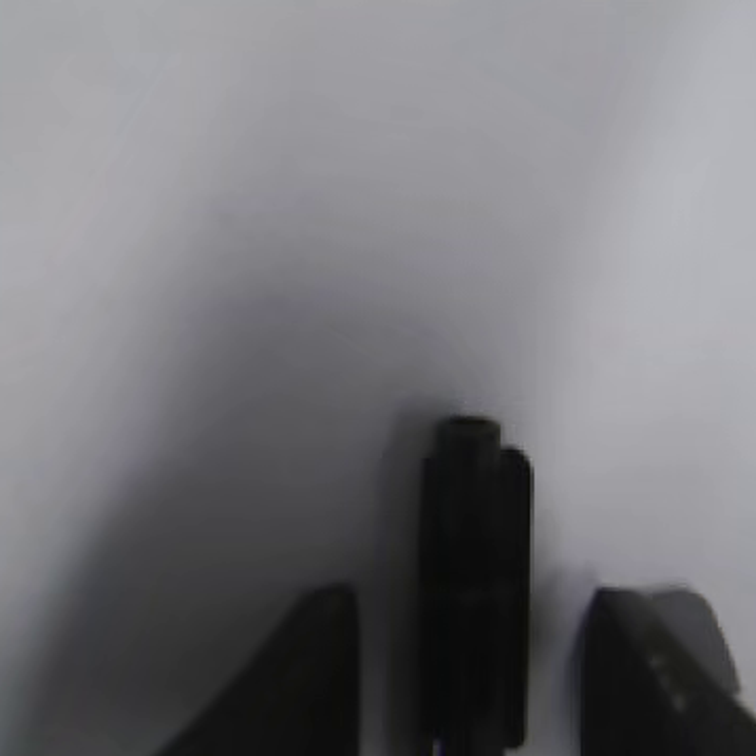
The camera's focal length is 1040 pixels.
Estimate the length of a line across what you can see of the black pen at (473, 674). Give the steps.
Physical span ≈ 1.3 cm
Edge pixels: (419, 672), (524, 676)
Span in the image = √((524 - 419)² + (676 - 672)²) = 105 px
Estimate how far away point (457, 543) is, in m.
0.116
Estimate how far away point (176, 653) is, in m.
0.116
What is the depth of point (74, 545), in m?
0.110
